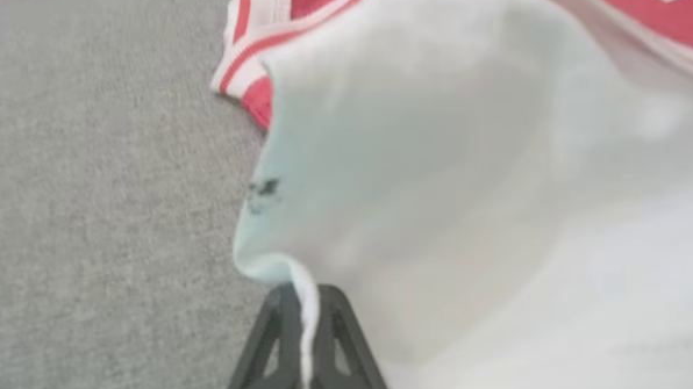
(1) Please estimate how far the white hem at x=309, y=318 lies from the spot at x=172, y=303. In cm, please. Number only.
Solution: 3.7
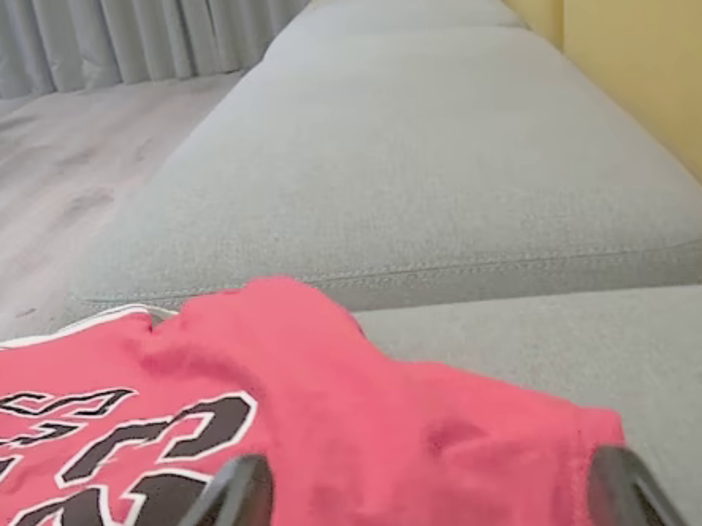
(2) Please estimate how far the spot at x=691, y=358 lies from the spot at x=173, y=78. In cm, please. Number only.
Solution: 358.9
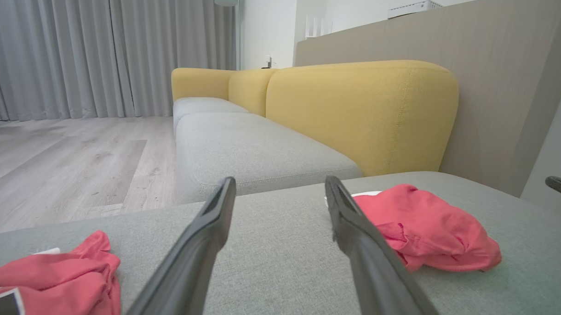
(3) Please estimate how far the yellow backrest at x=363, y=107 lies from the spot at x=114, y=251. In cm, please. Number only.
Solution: 78.0
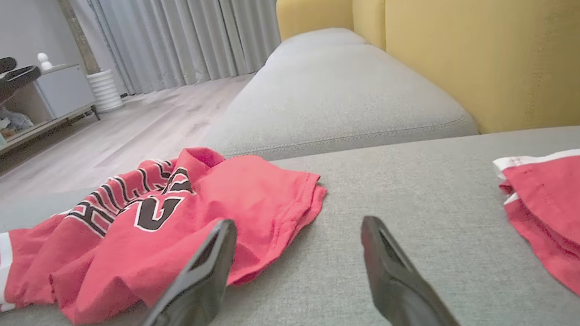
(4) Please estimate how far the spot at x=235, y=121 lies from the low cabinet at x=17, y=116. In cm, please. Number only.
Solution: 243.1
